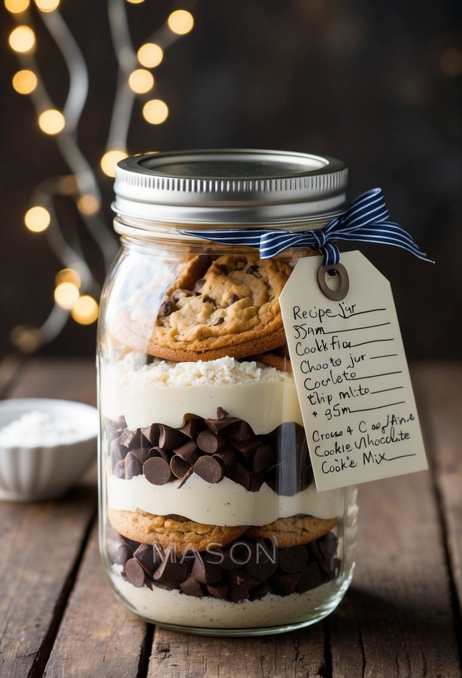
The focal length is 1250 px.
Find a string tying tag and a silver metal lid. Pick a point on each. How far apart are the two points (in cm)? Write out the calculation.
String tying tag: at (321, 239), depth: about 45.9 cm
Silver metal lid: at (230, 187), depth: about 44.8 cm
Offset in the image plane: about 3.8 cm
Depth offset = 45.9 - 44.8 = 1.1 cm
Distance = sqrt(offset in the image plane^2 + depth offset^2) = sqrt(3.8^2 + 1.1^2) = 4.0 cm
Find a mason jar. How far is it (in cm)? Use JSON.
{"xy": [213, 401], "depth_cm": 45.1}
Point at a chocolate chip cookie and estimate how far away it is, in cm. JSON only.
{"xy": [216, 311], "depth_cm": 45.8}
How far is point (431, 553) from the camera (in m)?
0.563
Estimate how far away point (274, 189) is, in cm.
45.0
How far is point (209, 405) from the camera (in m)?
0.451
